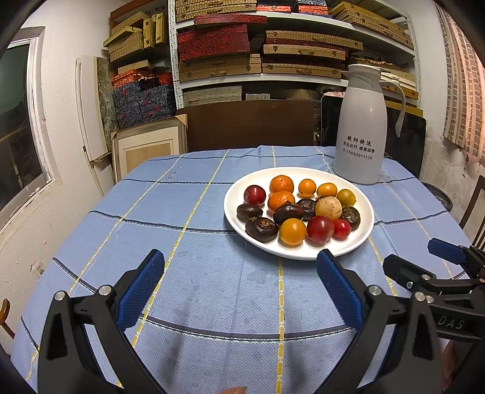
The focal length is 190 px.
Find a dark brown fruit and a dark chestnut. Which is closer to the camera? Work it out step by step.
Dark brown fruit: at (309, 203), depth ≈ 29.5 cm
Dark chestnut: at (261, 229), depth ≈ 24.9 cm
Depths: 24.9 < 29.5
Closer: dark chestnut
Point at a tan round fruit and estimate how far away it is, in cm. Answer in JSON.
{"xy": [329, 207], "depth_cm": 25.4}
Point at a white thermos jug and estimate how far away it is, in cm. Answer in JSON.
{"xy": [362, 123], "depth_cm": 33.2}
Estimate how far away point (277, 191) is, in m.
0.333
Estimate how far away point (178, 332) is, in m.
0.159
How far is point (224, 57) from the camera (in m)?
0.906
